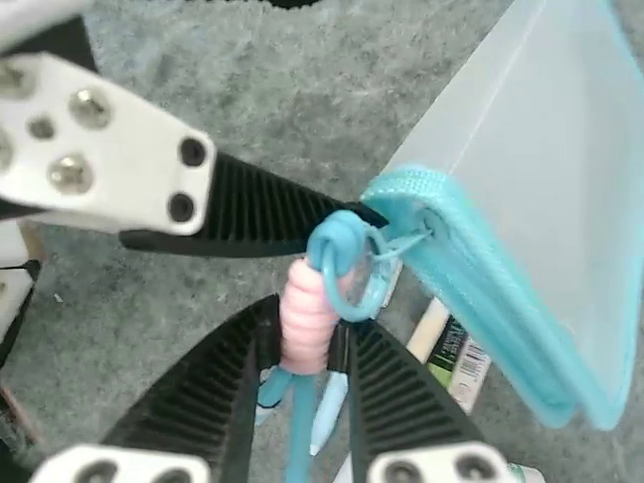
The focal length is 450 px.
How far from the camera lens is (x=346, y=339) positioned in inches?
4.69

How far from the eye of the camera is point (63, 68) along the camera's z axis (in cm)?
6.3

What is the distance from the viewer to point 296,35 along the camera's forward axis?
0.805ft

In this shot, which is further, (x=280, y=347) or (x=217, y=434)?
(x=280, y=347)

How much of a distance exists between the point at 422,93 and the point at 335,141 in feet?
0.186

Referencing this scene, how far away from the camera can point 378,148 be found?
0.823 feet

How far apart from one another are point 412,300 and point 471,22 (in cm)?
16.2

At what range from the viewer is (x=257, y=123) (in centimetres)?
24.2

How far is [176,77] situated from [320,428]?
0.198 meters

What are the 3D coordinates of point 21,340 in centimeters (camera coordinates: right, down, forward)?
(-15.5, 4.9, 22.7)

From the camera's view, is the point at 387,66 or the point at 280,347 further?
the point at 387,66

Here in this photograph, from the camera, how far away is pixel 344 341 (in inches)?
4.71

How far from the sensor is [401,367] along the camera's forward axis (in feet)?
0.334

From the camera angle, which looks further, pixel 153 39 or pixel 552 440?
pixel 552 440

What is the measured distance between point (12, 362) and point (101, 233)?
0.253 ft

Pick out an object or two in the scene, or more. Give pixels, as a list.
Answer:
- blue ring [342,263]

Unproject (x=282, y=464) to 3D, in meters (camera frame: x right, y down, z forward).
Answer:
(-0.027, 0.119, 0.244)

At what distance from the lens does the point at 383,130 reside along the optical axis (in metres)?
0.251
